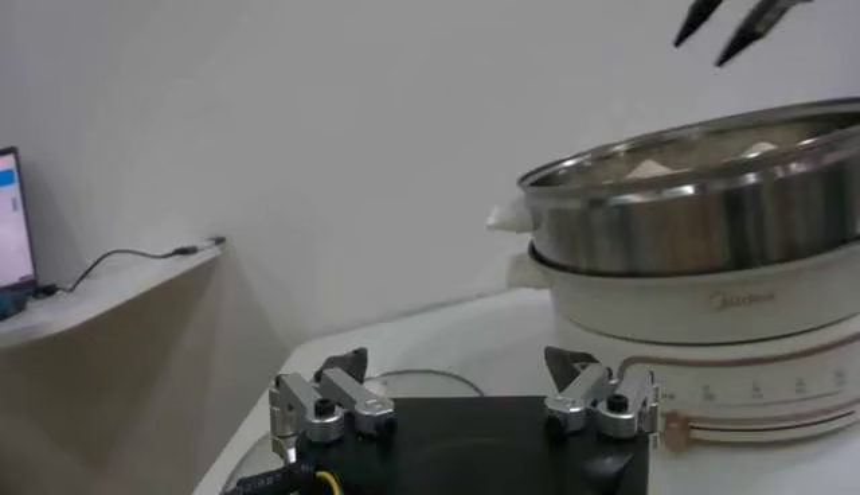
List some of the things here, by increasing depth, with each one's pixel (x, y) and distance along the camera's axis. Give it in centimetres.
- stainless steel steamer pot: [778, 184], 27.0 cm
- white electric cooker: [769, 353], 29.9 cm
- white wall shelf: [106, 291], 56.8 cm
- black usb cable: [45, 291], 66.7 cm
- laptop: [18, 273], 72.0 cm

